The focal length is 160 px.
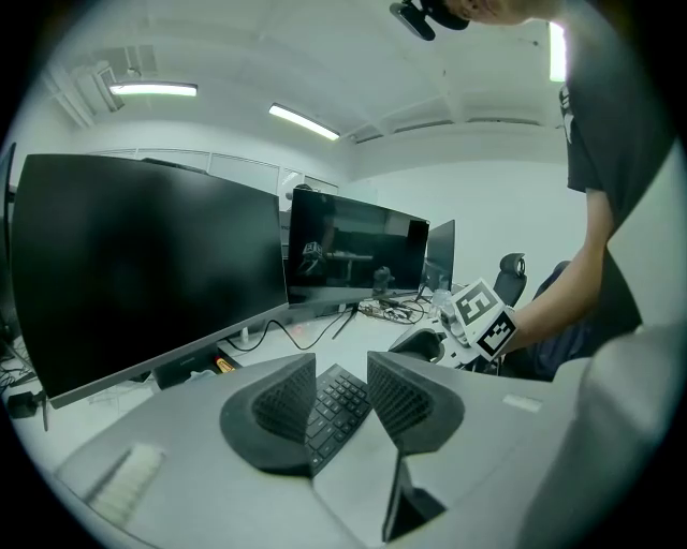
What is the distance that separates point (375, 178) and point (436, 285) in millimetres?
3174

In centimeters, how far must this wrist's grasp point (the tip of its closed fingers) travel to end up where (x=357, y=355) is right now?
38.7

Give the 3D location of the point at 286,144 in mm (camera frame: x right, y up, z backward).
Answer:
(-1075, 2421, -2459)

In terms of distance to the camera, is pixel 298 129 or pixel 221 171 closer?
pixel 221 171

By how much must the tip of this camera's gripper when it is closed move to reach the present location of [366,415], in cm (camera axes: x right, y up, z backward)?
(3.5, -21.7, -13.6)

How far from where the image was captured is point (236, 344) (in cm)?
41.1

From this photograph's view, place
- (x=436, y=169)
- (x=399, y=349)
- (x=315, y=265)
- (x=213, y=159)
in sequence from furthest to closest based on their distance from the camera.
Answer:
(x=436, y=169), (x=213, y=159), (x=315, y=265), (x=399, y=349)

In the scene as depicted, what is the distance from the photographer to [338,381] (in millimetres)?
319

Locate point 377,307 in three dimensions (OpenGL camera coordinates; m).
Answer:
(0.169, -0.170, -0.791)

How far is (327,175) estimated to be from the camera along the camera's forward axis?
319.9cm

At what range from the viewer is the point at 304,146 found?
8.842 feet

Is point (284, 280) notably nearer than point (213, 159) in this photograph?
Yes

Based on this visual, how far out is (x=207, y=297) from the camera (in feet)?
0.804

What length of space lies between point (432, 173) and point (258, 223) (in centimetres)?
317.2

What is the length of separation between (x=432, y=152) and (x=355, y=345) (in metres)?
3.449

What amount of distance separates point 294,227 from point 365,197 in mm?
3213

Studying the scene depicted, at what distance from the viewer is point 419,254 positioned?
709 millimetres

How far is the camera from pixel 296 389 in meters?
0.085

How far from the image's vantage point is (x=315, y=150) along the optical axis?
2869mm

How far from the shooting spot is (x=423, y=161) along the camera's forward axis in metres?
2.466

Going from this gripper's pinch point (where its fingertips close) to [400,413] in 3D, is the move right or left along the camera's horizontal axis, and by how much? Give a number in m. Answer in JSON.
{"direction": "right", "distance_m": 0.024}

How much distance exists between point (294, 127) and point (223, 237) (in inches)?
142.08

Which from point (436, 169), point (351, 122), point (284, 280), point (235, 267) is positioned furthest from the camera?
point (351, 122)

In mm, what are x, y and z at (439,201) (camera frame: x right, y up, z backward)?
(1615, 1221, -2363)

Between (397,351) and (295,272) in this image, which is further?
(295,272)

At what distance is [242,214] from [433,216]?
9.475 feet

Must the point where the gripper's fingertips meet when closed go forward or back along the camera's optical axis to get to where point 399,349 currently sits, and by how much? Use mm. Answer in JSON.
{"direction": "forward", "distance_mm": 155}
